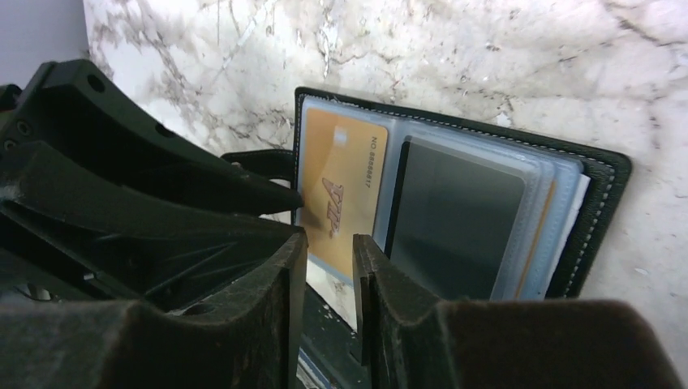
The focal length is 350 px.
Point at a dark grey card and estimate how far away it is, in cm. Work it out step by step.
Location: (457, 194)
Opposite edges: (392, 206), (507, 242)
Size in the image = √((507 − 392)² + (242 − 206)²) = 121 px
Actual size ≈ 5.1 cm
Depth = focal length × actual size / size in the image = 350 × 5.1 / 121 = 14.8 cm
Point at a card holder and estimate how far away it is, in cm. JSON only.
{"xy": [605, 165], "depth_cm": 10.7}
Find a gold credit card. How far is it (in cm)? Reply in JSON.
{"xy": [345, 141], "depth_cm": 17.4}
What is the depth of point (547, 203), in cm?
11.4
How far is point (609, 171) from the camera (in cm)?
10.6
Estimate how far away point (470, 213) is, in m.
0.132
